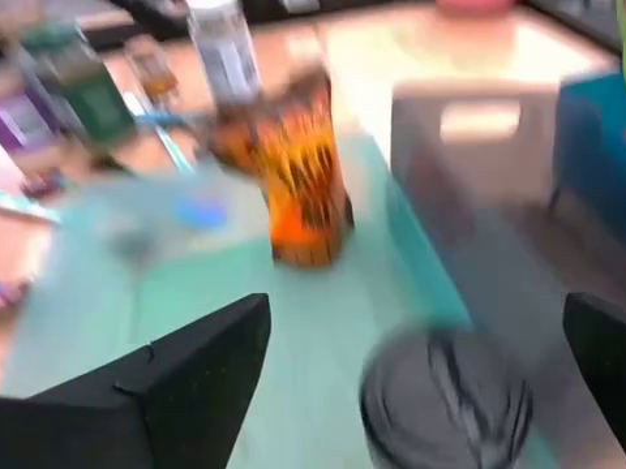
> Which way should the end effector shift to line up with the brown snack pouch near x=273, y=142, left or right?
left
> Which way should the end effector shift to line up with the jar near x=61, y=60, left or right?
left
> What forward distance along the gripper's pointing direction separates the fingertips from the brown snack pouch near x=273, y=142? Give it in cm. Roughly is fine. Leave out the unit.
13
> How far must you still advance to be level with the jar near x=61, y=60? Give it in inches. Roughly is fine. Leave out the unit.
11
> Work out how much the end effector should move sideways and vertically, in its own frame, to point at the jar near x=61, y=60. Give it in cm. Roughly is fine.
left: 27, then up: 7
